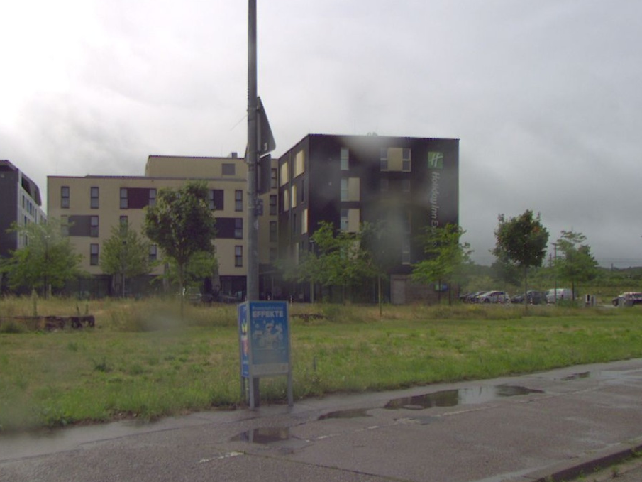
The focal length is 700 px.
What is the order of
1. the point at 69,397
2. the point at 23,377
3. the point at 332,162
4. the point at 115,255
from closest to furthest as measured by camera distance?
the point at 69,397 < the point at 23,377 < the point at 115,255 < the point at 332,162

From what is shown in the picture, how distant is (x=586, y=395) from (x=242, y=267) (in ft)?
225

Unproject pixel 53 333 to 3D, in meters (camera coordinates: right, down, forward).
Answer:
(-8.05, 2.68, 20.15)

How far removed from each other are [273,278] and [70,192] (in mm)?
24192

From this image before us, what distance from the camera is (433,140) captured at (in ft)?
246

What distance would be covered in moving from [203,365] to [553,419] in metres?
5.77

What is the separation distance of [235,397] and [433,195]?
221ft

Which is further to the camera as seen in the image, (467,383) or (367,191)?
(367,191)

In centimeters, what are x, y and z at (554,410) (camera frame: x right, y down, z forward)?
(275, 198, 906)

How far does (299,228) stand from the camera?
73652 mm

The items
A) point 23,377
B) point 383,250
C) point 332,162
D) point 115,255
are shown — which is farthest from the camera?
point 332,162

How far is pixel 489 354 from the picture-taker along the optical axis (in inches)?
614

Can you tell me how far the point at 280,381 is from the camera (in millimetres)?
9175

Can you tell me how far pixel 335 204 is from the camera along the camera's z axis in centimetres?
7126

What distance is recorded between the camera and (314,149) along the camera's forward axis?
7107 centimetres

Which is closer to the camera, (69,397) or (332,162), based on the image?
(69,397)

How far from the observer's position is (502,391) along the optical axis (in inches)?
423

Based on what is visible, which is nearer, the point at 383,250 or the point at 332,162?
the point at 383,250

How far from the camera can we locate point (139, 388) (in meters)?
8.73

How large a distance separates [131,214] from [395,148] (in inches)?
1111

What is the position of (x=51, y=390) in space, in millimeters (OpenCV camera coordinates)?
(-3393, 1815, 8404)

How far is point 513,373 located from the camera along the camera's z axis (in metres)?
13.1

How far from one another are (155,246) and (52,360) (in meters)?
14.3
